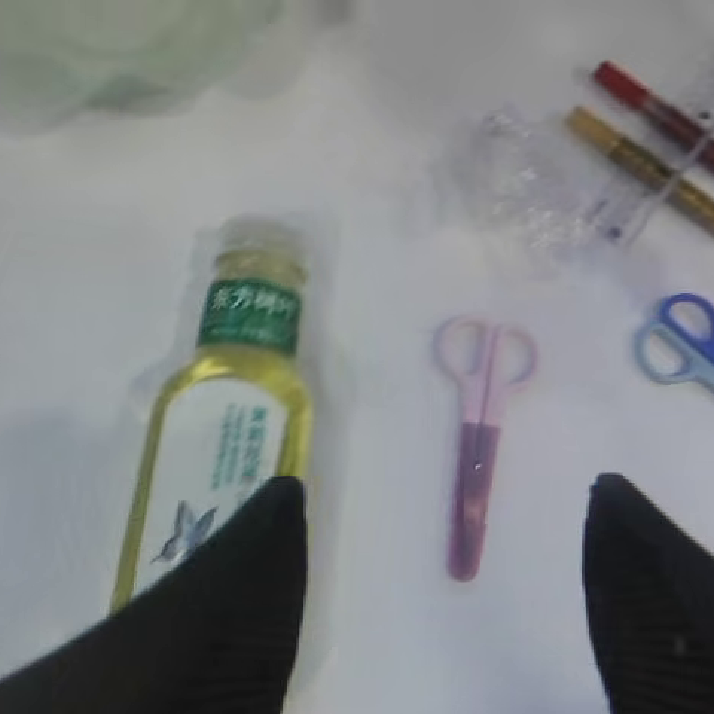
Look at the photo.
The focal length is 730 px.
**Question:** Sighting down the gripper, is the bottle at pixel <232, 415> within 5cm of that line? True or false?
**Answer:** False

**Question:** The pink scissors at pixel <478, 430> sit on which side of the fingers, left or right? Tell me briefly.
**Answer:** Looks like right.

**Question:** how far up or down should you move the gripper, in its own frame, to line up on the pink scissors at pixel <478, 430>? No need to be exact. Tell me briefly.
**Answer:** Move 9cm down.

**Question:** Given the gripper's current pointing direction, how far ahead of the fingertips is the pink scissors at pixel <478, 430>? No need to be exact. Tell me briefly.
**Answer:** Approx. 21cm.

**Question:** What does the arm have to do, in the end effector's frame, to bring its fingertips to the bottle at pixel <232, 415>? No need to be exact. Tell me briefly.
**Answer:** The gripper should go 8cm left, 5cm down and 14cm forward.

